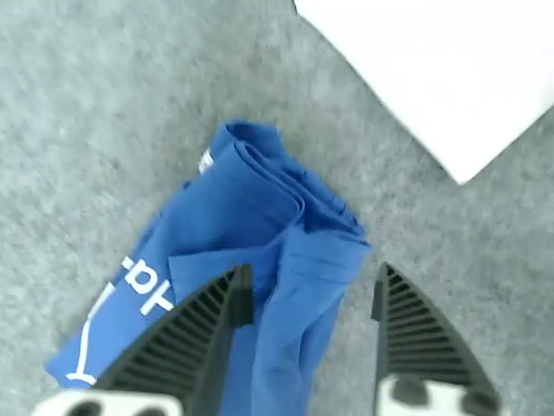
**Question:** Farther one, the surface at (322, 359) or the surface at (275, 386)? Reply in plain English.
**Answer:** Probably the surface at (322, 359).

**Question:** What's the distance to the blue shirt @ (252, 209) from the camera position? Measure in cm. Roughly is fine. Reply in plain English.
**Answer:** I'd say 19 centimetres.

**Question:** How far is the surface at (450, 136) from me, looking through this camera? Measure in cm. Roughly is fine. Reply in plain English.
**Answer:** It's roughly 21 centimetres from the lens.

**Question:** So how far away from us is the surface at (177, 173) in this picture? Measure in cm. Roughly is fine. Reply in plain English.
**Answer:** The camera is 23 centimetres from the surface at (177, 173).

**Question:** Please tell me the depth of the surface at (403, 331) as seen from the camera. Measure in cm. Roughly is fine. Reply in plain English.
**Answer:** The camera is 10 centimetres from the surface at (403, 331).

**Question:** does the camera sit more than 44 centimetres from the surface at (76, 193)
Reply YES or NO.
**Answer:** NO

